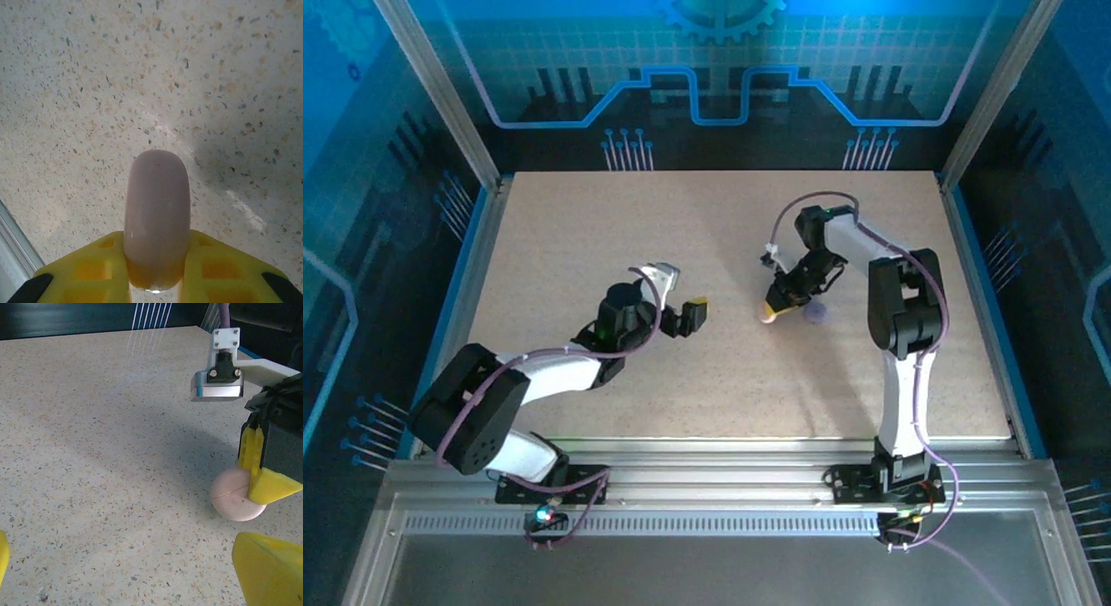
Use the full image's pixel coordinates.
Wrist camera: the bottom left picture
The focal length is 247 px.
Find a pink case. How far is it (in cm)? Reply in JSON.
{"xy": [235, 498], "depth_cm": 22.1}
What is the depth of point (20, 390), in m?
0.349
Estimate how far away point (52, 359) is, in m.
0.427
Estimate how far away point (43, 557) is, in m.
0.202
